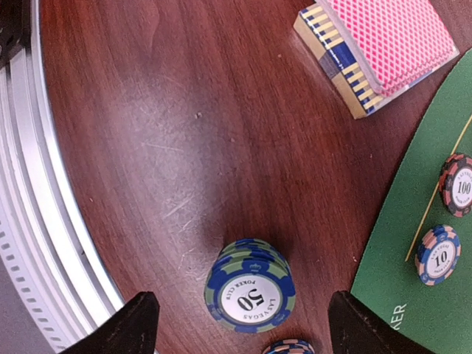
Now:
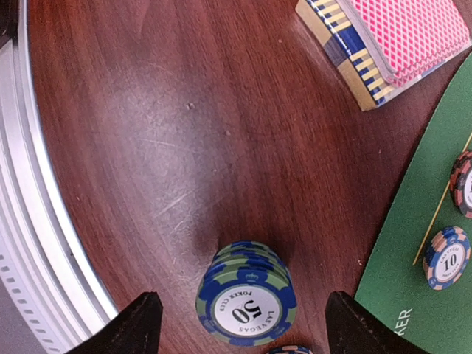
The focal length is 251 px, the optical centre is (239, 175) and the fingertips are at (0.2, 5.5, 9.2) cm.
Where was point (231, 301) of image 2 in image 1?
[236, 289]
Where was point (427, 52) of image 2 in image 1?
[412, 65]
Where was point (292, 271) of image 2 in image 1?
[291, 266]
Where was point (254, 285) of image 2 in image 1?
[257, 275]
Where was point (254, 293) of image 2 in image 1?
[257, 282]
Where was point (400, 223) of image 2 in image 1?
[391, 222]
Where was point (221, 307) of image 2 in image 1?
[227, 295]
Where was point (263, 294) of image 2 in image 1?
[266, 283]
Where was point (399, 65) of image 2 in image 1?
[386, 78]
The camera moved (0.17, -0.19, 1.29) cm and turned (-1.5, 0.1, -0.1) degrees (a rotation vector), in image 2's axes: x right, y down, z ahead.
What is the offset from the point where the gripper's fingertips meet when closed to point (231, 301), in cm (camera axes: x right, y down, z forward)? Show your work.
Same point in image 1: (236, 289)
Lens distortion: large, but it mostly cancels out here
Without the rotation = (236, 289) rotated by (1.5, -0.1, 0.1) degrees = (235, 281)
Parallax in y = 281 − 301 = -20 px
Pixels from centre = 281 − 175 = 106 px
Depth = (focal length × move down − pixels from centre × move ahead) / parallax = (251 × (-0.19) − 106 × 1.29) / (-20) = (-47.69 − 136.74) / (-20) = -184.43 / (-20) = 9.2 cm
Right of the camera ≈ -0.3 cm
Down from the camera ≈ 5.1 cm
Offset = (right, down, depth) − fingertips = (-0.3, 5.1, 9.2) − (0.2, 5.5, 9.2) = (-0.5, -0.4, 0.0) cm
Would the fingertips close on that exact spot? yes
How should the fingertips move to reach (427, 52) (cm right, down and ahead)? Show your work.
Same point in image 1: (412, 65)
Lens distortion: too large to triangulate
Estimated depth ≈ 7.8 cm
Right of the camera ≈ 8.1 cm
Down from the camera ≈ -5.3 cm
Offset = (right, down, depth) − fingertips = (8.1, -5.3, 7.8) − (0.2, 5.5, 9.2) = (7.9, -10.8, -1.4) cm
Would the fingertips close on that exact spot? no
